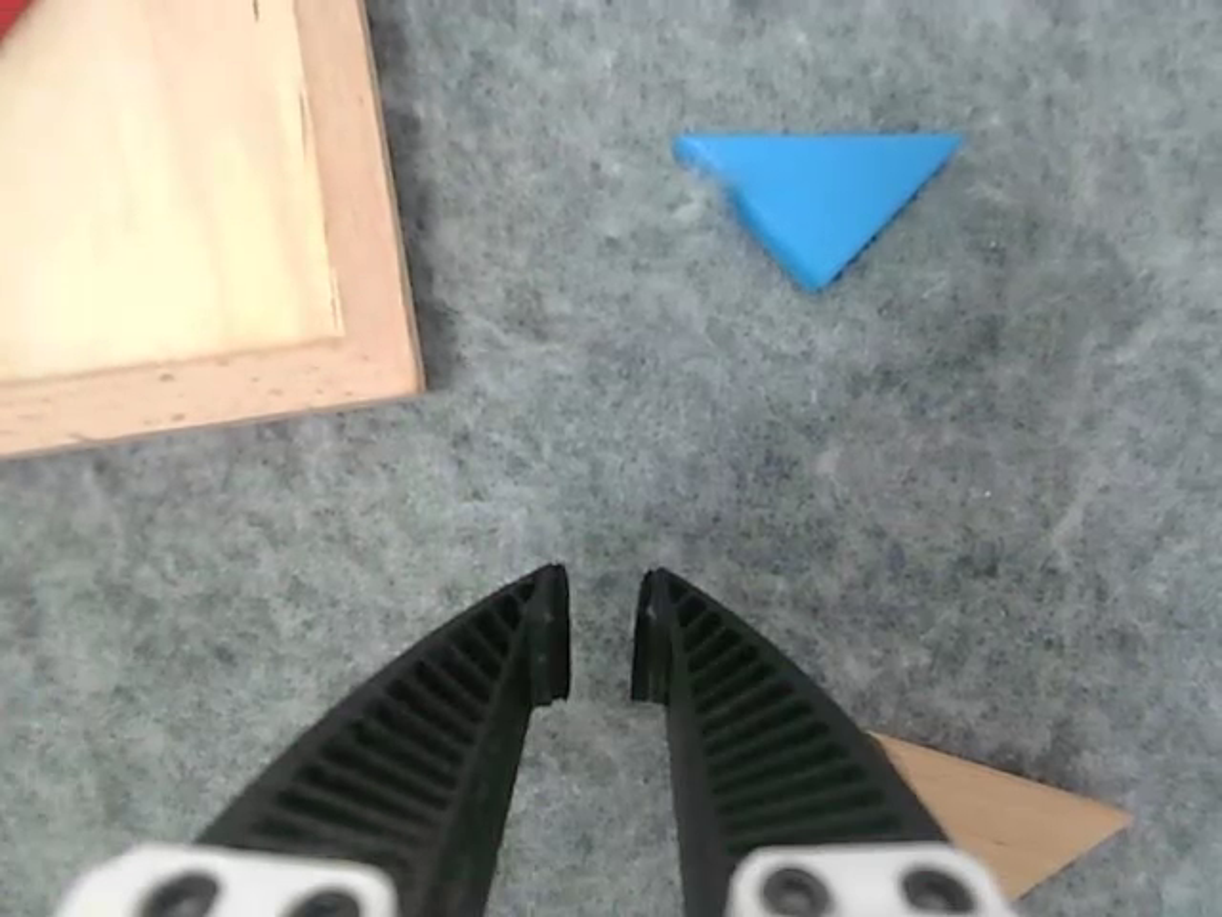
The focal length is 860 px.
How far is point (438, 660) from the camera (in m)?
0.10
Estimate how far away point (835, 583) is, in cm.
15.1
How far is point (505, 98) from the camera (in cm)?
14.5
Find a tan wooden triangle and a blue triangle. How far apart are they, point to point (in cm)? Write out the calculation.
Tan wooden triangle: pixel (1020, 826), depth ≈ 14.8 cm
Blue triangle: pixel (812, 195), depth ≈ 14.4 cm
Difference in the image plane ≈ 11.3 cm
Depth difference = 14.8 - 14.4 = 0.4 cm
Total distance = sqrt(difference in the image plane^2 + depth difference^2) = sqrt(11.3^2 + 0.4^2) = 11.3 cm
